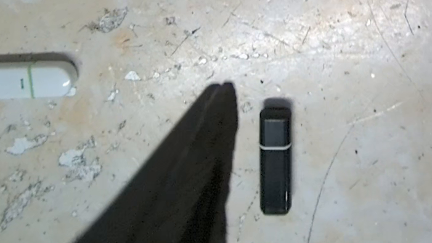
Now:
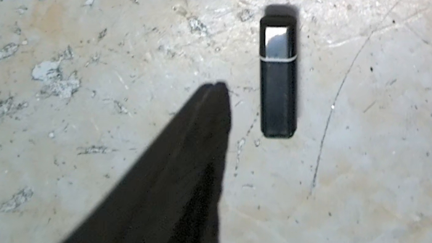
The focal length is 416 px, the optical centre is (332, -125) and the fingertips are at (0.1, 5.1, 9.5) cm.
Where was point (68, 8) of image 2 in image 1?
[92, 104]
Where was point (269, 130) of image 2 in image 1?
[267, 208]
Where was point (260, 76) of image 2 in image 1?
[259, 161]
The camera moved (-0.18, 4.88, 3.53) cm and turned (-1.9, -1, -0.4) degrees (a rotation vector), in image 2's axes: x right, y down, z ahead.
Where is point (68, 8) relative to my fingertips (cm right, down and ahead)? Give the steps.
Same point in image 1: (92, 104)
Lens distortion: small, but non-square pixels can throw off triangulation
Estimated depth ≈ 19.8 cm
Right of the camera ≈ -12.6 cm
Down from the camera ≈ 6.0 cm
Offset = (right, down, depth) - fingertips = (-12.6, 6.0, 19.8) - (0.1, 5.1, 9.5) = (-12.7, 0.9, 10.3) cm
Between the fingers? no
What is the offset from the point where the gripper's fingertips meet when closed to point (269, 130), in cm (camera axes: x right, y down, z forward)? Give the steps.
Same point in image 1: (267, 208)
Lens distortion: small, but non-square pixels can throw off triangulation
Estimated depth ≈ 19.8 cm
Right of the camera ≈ -3.0 cm
Down from the camera ≈ 11.4 cm
Offset = (right, down, depth) - fingertips = (-3.0, 11.4, 19.8) - (0.1, 5.1, 9.5) = (-3.1, 6.3, 10.3) cm
Between the fingers? no
